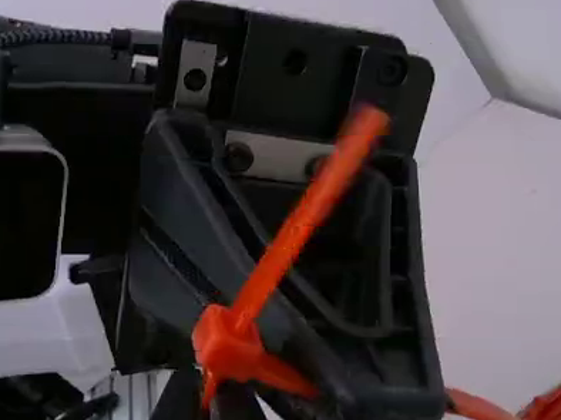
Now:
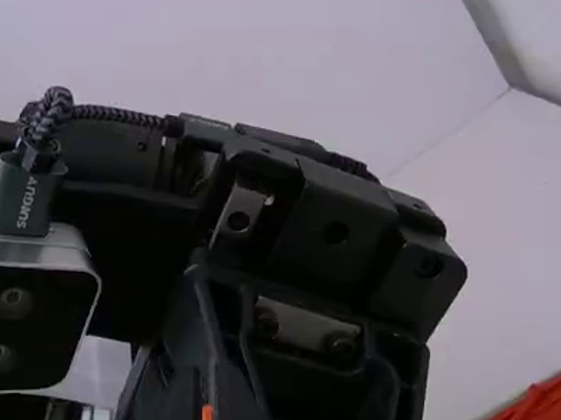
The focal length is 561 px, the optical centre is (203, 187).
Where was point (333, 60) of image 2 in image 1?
hidden
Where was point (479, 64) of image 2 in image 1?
[461, 77]
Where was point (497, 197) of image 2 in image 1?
[488, 208]
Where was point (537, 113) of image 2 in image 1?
[521, 123]
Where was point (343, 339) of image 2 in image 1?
moved
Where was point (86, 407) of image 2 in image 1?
out of view
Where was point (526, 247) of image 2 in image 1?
[520, 257]
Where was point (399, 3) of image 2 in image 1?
[381, 20]
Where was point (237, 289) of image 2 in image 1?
moved
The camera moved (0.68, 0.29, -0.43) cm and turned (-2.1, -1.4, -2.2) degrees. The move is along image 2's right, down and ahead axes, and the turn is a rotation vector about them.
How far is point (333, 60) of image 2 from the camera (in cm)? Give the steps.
Match in image 1: hidden, so can't triangulate
Depth: about 76.8 cm
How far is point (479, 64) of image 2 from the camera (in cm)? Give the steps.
Match in image 1: (461, 77)
Lens distortion: small
Without the rotation = (461, 77) rotated by (2.1, 1.4, 2.2) degrees = (484, 65)
Disparity in x = 484 - 479 = 5 px, too small to triangulate
Depth: about 78.8 cm
